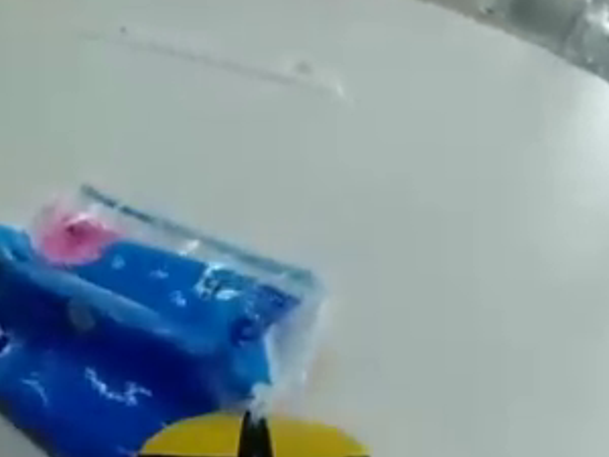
Range to the blue packet at <139, 346>? Not visible? Then just say null.
5.1 inches.
